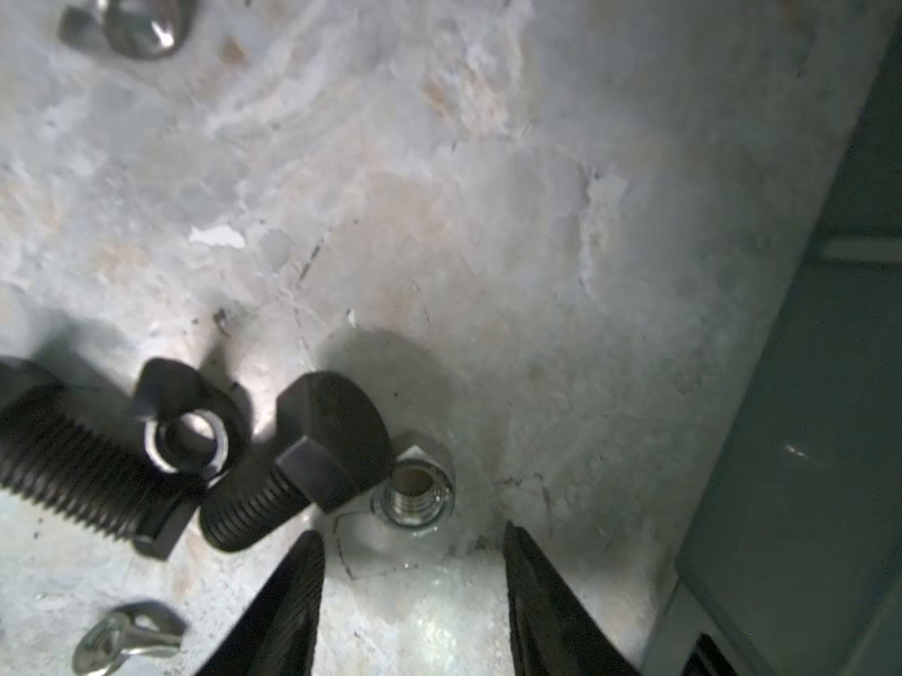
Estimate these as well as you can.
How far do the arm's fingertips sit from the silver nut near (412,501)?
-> 13 millimeters
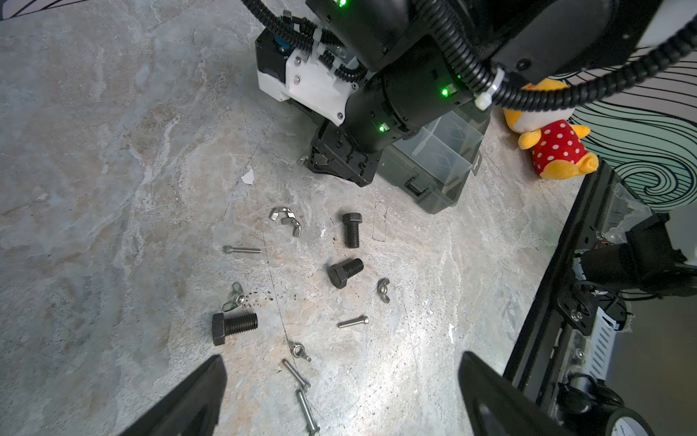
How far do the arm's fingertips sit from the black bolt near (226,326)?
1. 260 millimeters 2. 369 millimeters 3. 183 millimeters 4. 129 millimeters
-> 3
